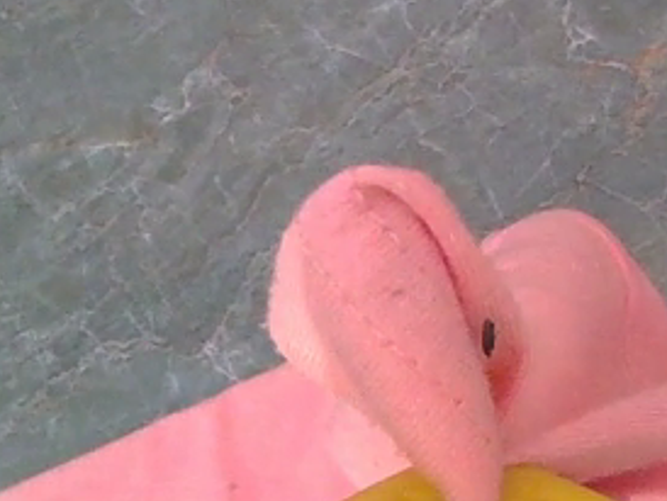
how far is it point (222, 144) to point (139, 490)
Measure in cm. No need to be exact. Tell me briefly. About 10 centimetres, straight-line.
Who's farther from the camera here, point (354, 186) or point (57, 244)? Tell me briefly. Point (57, 244) is the farther one.
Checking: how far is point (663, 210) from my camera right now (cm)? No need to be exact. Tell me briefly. 26 centimetres from the camera.
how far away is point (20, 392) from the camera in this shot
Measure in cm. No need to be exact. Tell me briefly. Estimated at 31 centimetres.
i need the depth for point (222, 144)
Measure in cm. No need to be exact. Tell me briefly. 30 centimetres.
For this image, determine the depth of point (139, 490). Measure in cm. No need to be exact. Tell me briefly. About 29 centimetres.
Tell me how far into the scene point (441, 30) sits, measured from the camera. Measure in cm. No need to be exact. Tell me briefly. That's 29 centimetres.
